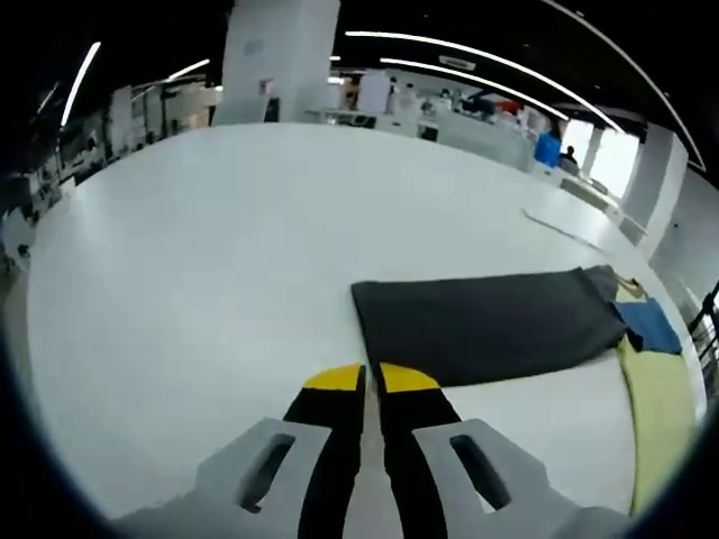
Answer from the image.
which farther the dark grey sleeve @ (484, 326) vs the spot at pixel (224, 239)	spot at pixel (224, 239)
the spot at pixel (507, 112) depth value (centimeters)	443
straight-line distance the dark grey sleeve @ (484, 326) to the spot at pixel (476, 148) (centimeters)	98
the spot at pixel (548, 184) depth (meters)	0.76
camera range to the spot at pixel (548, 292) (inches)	8
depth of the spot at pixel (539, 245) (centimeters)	30
